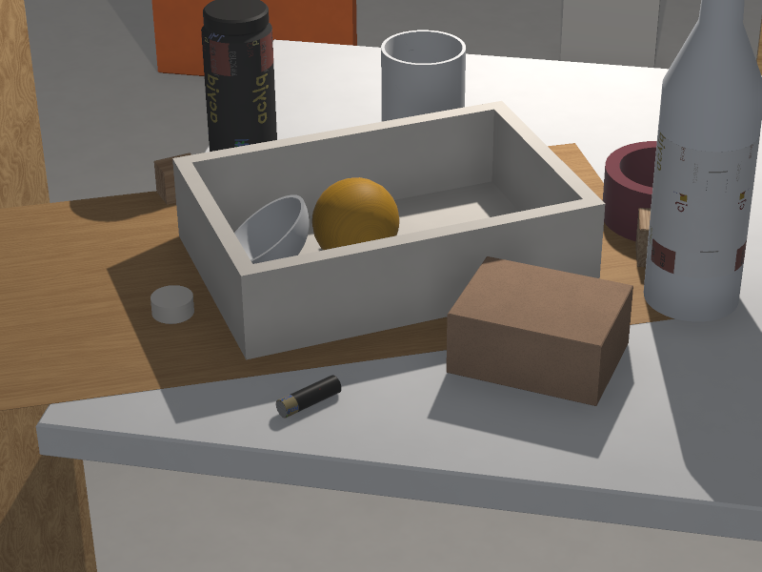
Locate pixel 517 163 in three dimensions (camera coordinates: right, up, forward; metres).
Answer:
(0.118, 0.106, 1.445)

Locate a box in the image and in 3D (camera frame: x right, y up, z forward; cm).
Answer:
(539, 330), at (11.5, -3.2, 121.3)

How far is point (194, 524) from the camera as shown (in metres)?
2.389

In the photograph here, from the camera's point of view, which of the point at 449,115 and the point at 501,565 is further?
the point at 501,565

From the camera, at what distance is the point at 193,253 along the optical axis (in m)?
1.390

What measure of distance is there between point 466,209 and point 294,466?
0.368 meters

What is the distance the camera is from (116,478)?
2.480 meters

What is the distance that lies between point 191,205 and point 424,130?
0.739 ft

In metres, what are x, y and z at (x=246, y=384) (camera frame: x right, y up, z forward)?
(-0.101, -0.074, 1.251)

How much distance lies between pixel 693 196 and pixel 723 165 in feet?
0.110

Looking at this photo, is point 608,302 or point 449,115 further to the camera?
point 449,115

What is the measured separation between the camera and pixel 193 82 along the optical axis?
11.934ft

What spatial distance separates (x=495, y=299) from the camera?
1.248 metres

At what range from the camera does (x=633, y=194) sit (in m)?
1.402

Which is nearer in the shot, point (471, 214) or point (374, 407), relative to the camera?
point (374, 407)

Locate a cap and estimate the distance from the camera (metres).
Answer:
(172, 304), 1.316 metres

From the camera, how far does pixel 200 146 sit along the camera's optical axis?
338.2 cm

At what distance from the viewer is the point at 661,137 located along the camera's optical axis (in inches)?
49.79

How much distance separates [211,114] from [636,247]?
401 millimetres
